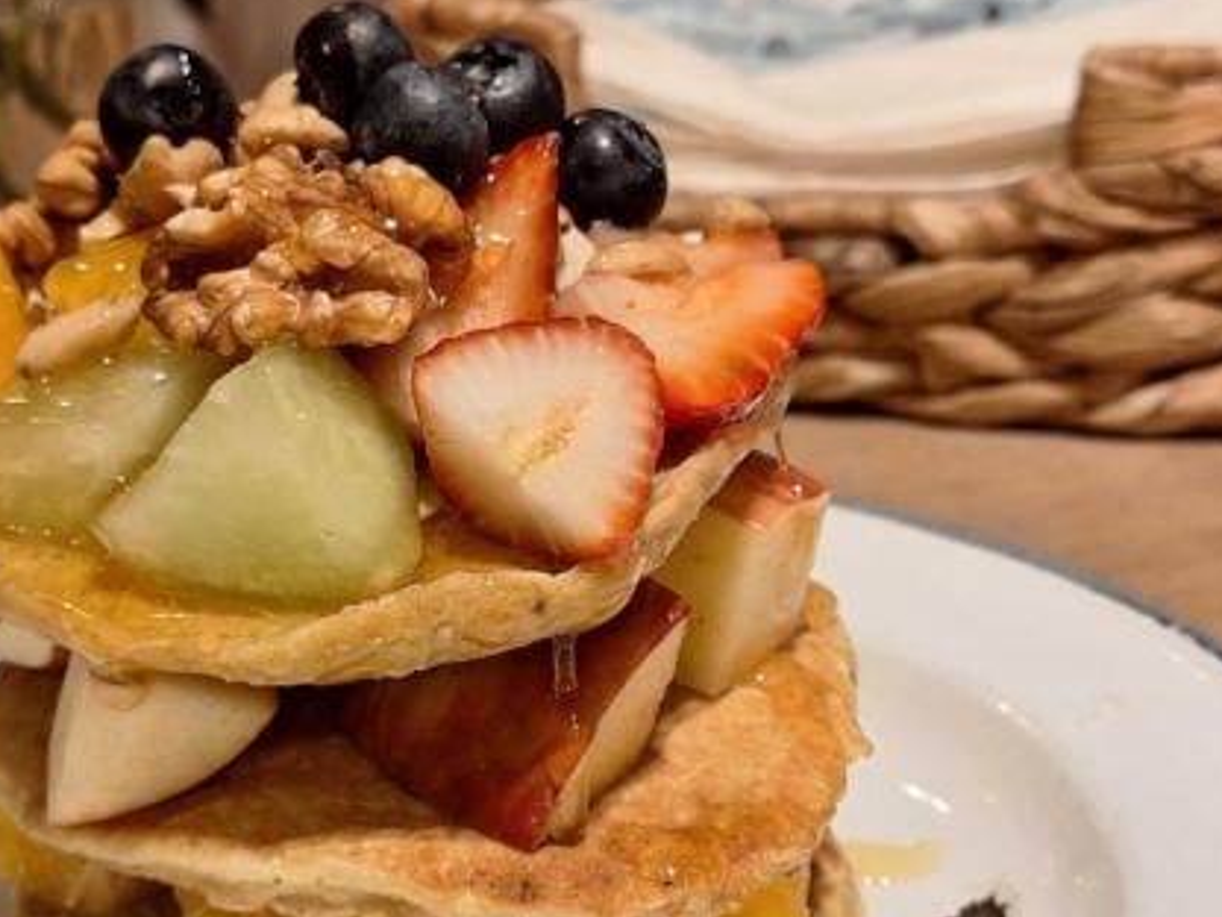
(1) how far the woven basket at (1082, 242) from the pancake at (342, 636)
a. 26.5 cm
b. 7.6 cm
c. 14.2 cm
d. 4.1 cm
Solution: a
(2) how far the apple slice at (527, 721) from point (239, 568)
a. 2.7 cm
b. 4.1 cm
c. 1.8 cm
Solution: b
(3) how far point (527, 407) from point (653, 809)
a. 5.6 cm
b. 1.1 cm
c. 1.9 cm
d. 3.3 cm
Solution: a
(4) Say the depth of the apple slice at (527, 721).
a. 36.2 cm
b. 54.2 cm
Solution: a
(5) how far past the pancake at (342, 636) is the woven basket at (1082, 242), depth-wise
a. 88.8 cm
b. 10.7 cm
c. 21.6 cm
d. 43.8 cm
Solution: c
